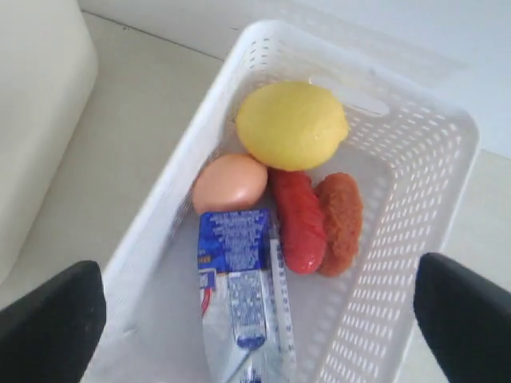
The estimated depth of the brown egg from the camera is 24.6 cm.
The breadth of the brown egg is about 4.7 cm.
